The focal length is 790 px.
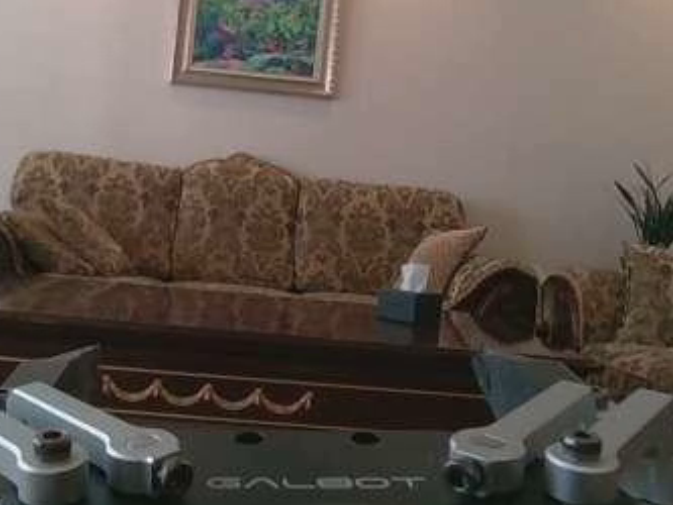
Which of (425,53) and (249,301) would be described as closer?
(249,301)

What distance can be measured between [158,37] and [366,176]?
1222 millimetres

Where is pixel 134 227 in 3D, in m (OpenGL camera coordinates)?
(-0.891, 0.112, -3.421)

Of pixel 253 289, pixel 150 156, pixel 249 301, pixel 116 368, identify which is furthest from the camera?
pixel 150 156

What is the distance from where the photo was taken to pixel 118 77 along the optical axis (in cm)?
370.2

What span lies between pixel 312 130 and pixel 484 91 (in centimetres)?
86.9

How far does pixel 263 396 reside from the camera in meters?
1.741

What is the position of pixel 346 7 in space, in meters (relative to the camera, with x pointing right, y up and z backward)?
(0.048, 1.210, -3.834)

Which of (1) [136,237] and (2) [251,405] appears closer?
(2) [251,405]

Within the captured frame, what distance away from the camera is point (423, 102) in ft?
12.818

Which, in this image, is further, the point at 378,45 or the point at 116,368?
the point at 378,45

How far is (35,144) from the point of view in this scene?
3666mm

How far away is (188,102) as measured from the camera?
375.9 centimetres

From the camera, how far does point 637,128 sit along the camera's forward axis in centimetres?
405.0

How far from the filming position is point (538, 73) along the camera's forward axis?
3.975m

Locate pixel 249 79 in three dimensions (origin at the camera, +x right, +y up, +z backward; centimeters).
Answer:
(-42.5, 84.3, -378.2)

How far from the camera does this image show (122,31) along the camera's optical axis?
12.104ft

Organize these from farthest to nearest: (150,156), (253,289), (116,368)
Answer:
(150,156)
(253,289)
(116,368)

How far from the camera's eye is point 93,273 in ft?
9.691

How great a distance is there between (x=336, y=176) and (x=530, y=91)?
1050 mm

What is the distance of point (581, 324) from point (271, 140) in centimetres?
175.0

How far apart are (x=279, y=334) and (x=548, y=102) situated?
271.4 centimetres
